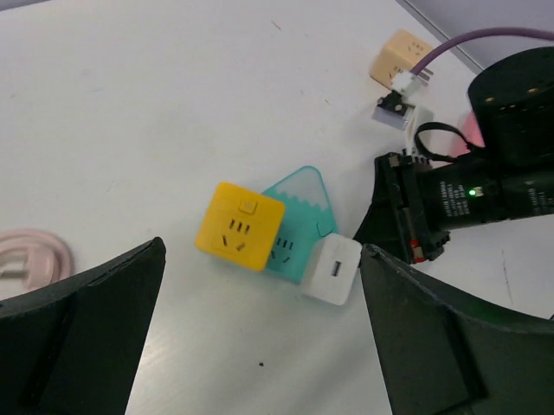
**teleop here, will the yellow cube at pixel <241, 222> fit between the pads at 0.03 metres open? Return a boolean.**
False

**Find the true width of the white charger block at pixel <333, 263>. (in m) Digits only.**
0.044

**The white charger block at pixel <333, 263> to the yellow cube at pixel <241, 222>, how far (m)? Digits only.**
0.087

